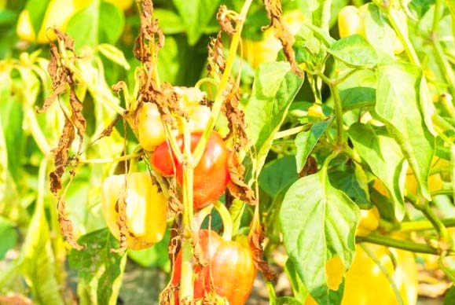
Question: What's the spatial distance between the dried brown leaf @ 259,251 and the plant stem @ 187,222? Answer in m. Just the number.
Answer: 0.11

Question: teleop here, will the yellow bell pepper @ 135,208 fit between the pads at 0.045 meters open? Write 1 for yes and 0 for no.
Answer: 0

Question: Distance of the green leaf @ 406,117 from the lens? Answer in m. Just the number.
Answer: 1.32

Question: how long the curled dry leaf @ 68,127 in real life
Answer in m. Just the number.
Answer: 0.22

